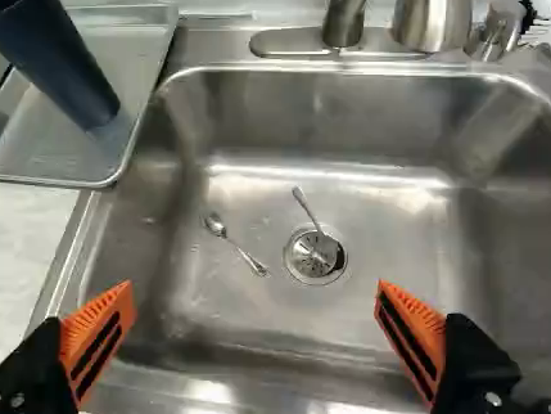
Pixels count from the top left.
Input: Find the tray. Give the pixel, then the depth in millimeters.
Output: [25, 143], 410 mm
Input: Can you see a dark cup? Write 1 for yes and 0 for no.
Output: 1
